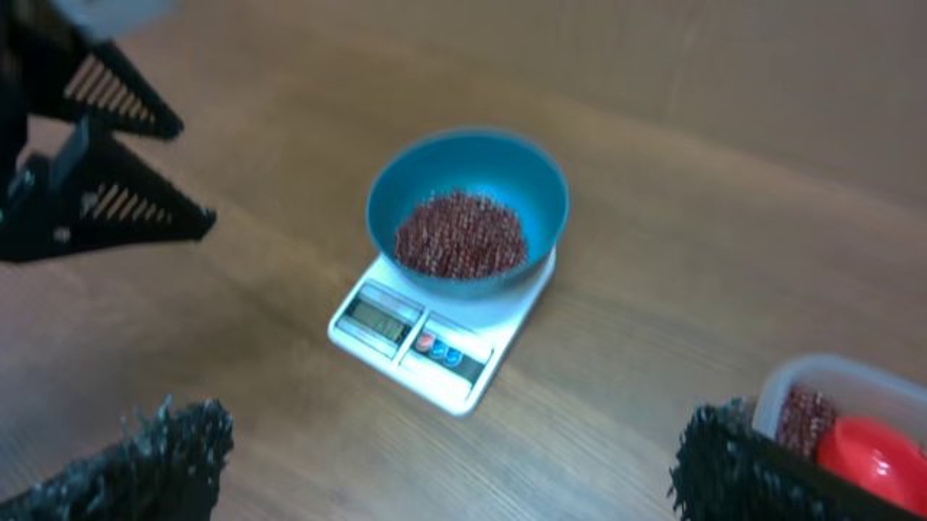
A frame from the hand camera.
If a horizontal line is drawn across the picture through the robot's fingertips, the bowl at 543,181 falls above it.
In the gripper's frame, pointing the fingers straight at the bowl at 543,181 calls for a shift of 72 millimetres right and 40 millimetres down.
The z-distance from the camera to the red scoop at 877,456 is 299 millimetres.
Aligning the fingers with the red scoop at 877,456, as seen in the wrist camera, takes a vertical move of 169 millimetres down.
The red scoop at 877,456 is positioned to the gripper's right.
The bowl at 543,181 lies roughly 347 millimetres from the fingertips.
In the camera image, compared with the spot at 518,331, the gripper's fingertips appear lower.
